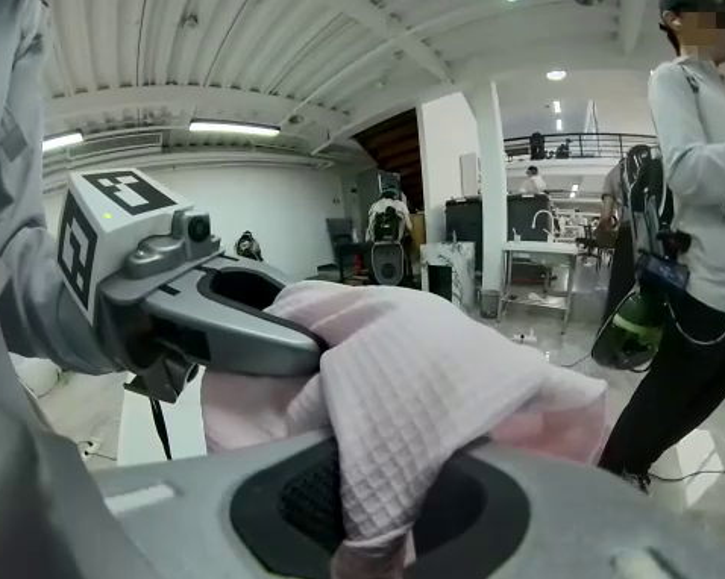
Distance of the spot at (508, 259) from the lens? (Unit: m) The depth is 2.16 m.
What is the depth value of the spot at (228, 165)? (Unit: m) Its depth is about 3.47 m.
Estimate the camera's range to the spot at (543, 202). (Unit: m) 1.91 m or so.
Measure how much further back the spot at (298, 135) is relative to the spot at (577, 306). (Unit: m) Around 1.49 m deeper.
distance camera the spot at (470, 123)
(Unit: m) Looks like 3.53 m.
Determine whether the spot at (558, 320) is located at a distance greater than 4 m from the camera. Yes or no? no
